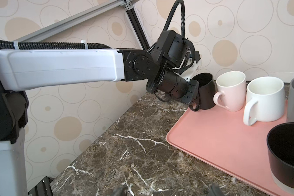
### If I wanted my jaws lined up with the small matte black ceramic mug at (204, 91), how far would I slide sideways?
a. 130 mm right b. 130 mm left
a. 130 mm right

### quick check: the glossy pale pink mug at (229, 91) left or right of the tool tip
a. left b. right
b. right

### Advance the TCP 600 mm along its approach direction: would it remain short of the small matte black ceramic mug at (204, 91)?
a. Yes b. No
b. No

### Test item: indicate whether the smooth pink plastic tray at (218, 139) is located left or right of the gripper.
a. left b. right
b. right

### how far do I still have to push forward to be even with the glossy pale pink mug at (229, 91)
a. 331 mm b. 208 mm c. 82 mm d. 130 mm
a. 331 mm

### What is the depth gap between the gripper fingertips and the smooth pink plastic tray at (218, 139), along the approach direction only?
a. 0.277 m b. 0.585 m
a. 0.277 m

